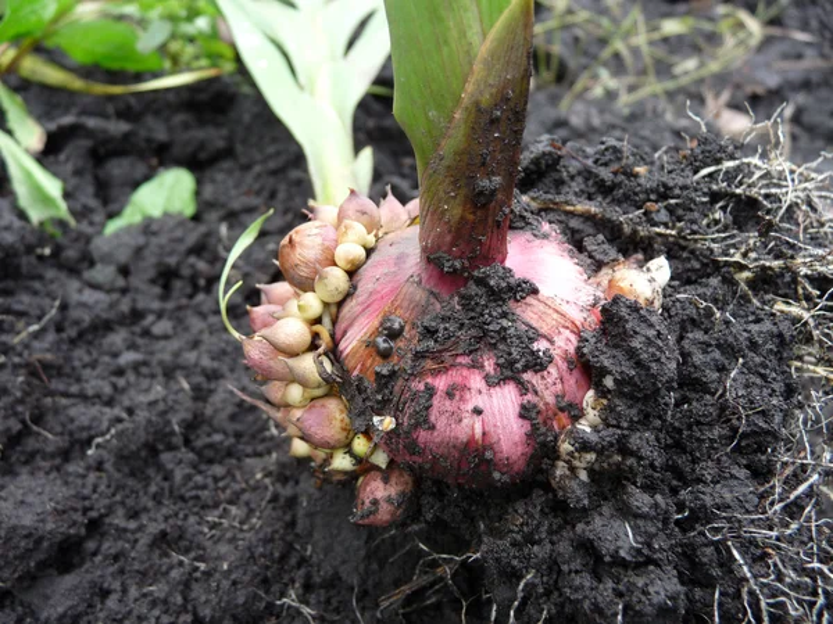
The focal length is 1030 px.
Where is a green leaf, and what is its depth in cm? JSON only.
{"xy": [231, 264], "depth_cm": 20.9}
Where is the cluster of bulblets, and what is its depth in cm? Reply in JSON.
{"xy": [449, 433], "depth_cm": 17.9}
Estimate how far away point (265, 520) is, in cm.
22.2
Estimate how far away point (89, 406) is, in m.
0.236
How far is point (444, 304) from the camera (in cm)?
18.7
